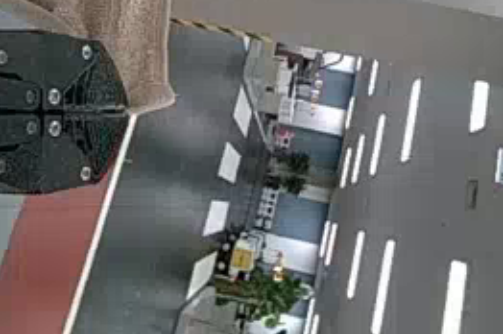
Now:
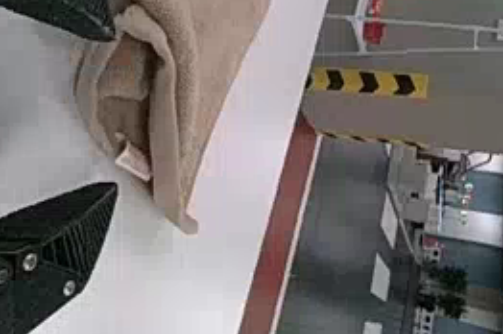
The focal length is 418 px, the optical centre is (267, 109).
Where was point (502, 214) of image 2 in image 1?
[344, 108]
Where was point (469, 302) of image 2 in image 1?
[309, 181]
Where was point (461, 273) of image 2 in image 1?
[306, 158]
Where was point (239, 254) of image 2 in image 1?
out of view
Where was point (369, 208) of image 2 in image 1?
[222, 99]
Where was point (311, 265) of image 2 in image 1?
[152, 151]
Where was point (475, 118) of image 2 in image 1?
[309, 13]
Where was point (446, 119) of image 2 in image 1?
[283, 13]
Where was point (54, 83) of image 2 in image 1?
out of view
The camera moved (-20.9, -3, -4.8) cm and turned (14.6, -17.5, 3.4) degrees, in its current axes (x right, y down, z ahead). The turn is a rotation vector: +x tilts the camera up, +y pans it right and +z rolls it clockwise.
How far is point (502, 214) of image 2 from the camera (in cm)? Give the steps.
In image 1: (344, 108)
Lens distortion: small
Without the rotation = (344, 108) rotated by (-14.6, 17.5, -3.4) degrees = (498, 214)
Shift in x = 498 - 502 = -4 px, too small to triangulate
Depth by eye ≈ 1215.4 cm
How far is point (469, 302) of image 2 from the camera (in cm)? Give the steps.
In image 1: (309, 181)
Lens distortion: small
Without the rotation = (309, 181) rotated by (-14.6, 17.5, -3.4) degrees = (466, 304)
Shift in x = 466 - 469 = -3 px, too small to triangulate
Depth by eye ≈ 1238.3 cm
